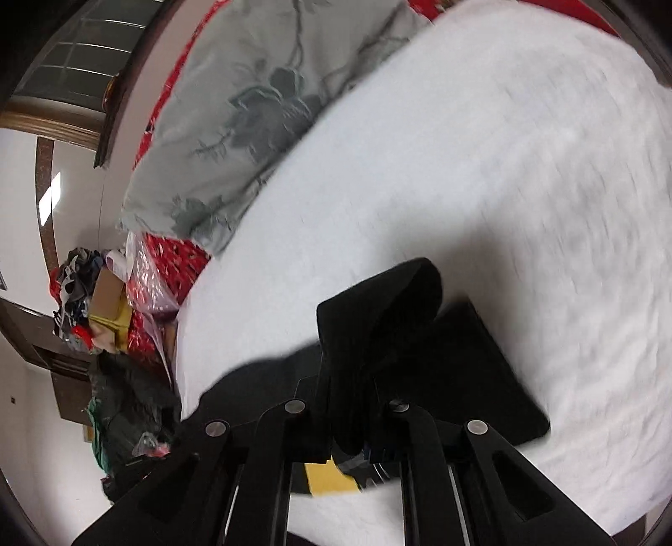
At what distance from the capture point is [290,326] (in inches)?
9.75

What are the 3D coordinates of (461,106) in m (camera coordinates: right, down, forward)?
(0.097, -0.149, 0.158)

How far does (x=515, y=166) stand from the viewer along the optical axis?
123mm

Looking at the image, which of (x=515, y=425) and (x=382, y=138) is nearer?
(x=515, y=425)

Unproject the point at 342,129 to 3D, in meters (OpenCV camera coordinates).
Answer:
(-0.001, -0.193, 0.274)

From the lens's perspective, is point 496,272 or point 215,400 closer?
point 496,272

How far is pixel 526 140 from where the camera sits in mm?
117

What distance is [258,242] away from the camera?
13.87 inches

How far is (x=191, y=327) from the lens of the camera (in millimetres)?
576

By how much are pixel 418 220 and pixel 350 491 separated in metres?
0.21

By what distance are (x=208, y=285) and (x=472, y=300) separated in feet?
1.77

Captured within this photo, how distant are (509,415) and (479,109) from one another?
0.21 meters

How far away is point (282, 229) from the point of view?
30.8cm

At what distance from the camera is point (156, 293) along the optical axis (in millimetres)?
672

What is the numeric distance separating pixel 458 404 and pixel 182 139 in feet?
1.50

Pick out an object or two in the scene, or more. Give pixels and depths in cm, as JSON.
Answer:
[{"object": "pants", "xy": [420, 348], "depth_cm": 14.0}, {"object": "yellow label", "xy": [330, 479], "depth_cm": 16.9}]

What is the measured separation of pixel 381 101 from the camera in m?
0.24
